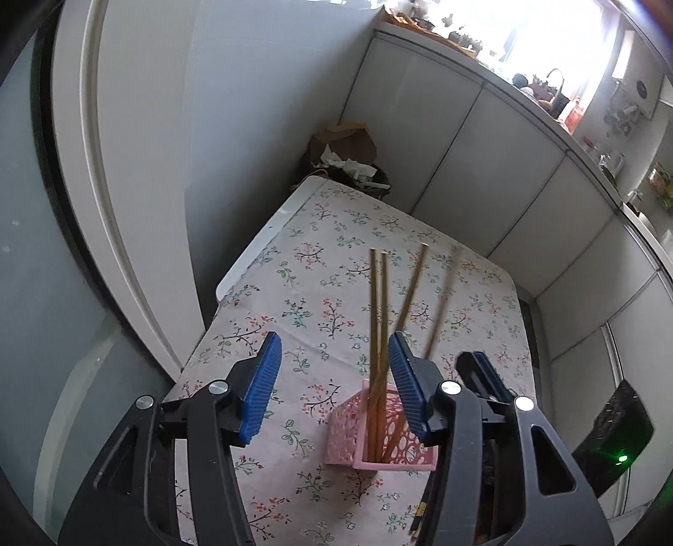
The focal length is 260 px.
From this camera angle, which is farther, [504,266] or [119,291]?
[504,266]

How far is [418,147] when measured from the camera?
81.5 cm

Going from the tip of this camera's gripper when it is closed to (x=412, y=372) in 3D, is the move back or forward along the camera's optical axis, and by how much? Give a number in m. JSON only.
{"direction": "back", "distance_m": 0.043}

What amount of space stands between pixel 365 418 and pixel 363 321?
18.9cm

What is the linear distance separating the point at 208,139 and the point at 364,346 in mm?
361

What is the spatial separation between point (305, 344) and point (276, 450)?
0.454 ft

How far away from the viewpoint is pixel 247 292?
0.328m

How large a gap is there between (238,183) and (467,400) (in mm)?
489

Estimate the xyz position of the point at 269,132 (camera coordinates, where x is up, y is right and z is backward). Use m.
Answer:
(0.284, -0.133, -0.445)

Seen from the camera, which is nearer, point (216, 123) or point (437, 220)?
point (216, 123)

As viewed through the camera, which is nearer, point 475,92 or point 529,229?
point 475,92

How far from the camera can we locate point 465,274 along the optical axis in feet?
1.694

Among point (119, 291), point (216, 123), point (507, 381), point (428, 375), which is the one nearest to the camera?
point (428, 375)

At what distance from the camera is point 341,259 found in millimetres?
426

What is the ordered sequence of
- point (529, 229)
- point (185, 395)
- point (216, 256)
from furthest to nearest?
point (529, 229), point (216, 256), point (185, 395)

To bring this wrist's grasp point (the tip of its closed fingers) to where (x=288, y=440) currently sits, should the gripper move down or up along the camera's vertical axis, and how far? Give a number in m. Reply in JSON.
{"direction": "down", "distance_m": 0.141}

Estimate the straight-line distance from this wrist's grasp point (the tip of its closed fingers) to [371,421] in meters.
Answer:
0.113

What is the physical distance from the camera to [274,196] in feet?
2.178

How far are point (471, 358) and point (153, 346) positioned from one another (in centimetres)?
25.1

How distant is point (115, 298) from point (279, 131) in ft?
1.609

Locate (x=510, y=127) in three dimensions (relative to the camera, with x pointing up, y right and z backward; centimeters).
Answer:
(50.7, 59.6, -63.4)

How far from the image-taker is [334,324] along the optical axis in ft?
1.146

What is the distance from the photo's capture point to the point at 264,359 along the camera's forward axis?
3.77 inches

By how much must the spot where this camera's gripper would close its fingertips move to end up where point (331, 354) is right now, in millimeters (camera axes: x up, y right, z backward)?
(-66, -7, -189)

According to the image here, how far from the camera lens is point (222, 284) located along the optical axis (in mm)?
337

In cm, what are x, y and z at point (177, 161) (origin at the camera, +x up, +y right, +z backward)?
(6.9, -9.6, -12.3)

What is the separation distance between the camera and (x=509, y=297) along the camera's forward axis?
52.5cm
